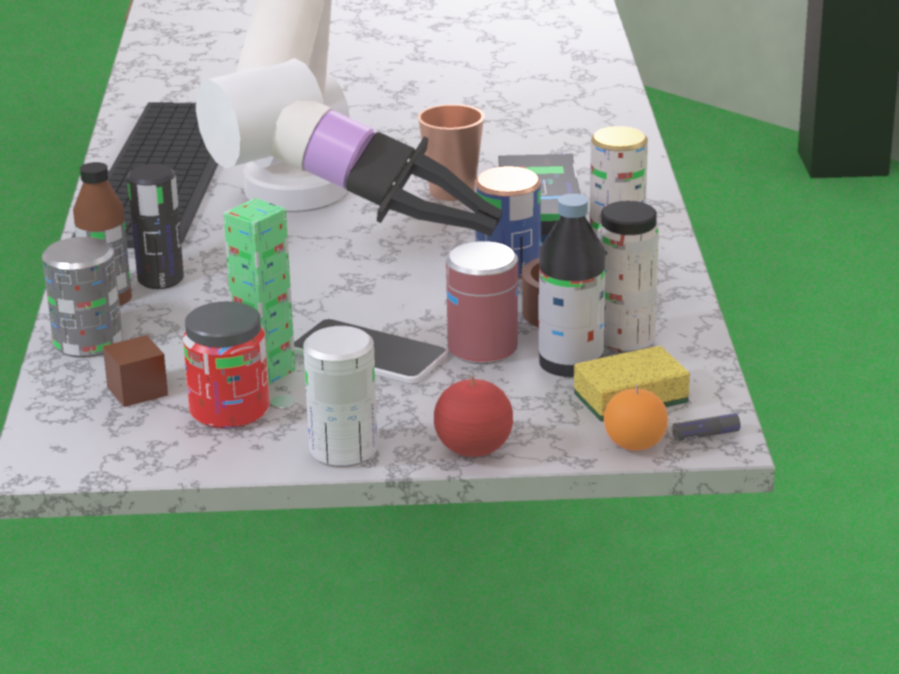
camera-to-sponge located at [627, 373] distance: 2.03m
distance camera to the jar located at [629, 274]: 2.09m
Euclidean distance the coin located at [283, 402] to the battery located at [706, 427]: 0.43m
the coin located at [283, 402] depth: 2.06m
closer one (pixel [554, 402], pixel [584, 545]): pixel [554, 402]
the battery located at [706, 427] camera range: 1.98m
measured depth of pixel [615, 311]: 2.12m
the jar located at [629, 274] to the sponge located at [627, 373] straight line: 0.12m
